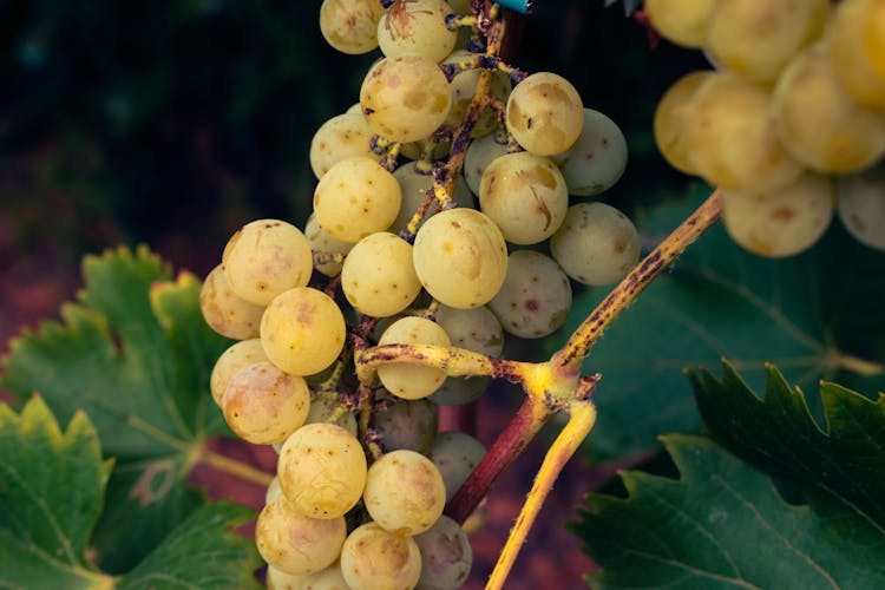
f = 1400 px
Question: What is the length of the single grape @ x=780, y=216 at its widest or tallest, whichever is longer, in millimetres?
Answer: 16 mm

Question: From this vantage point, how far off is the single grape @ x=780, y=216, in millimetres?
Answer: 199 mm

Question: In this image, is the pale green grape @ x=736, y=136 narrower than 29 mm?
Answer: Yes

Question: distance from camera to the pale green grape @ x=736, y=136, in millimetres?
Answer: 193 mm

